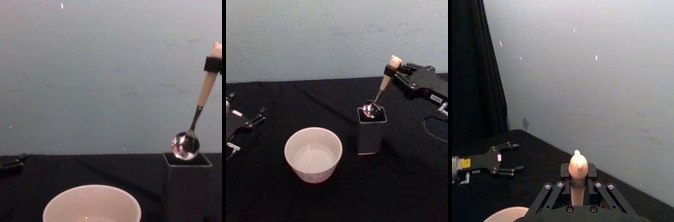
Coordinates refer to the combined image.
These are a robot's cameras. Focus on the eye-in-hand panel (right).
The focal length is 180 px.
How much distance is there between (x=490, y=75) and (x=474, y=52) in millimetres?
139

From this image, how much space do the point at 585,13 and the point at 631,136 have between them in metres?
0.354

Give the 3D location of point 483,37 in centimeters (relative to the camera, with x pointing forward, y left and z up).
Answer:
(96.3, 41.8, 38.7)

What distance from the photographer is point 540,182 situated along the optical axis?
0.564 metres

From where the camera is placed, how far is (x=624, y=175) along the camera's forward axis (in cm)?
53.0

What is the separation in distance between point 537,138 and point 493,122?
343 mm

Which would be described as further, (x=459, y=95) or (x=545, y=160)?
(x=459, y=95)

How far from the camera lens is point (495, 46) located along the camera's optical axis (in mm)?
973

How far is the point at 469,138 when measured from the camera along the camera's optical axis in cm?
102.4

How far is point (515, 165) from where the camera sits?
668 millimetres

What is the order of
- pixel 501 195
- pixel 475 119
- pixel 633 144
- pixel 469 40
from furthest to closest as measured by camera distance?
pixel 475 119 > pixel 469 40 > pixel 501 195 > pixel 633 144

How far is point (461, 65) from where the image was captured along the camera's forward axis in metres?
0.944

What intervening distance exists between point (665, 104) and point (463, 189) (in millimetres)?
608

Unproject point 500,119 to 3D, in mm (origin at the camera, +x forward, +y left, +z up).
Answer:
(1072, 364, -53)

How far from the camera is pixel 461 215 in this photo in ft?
1.529

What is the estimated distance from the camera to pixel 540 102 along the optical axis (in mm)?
781

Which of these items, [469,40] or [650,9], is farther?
[469,40]
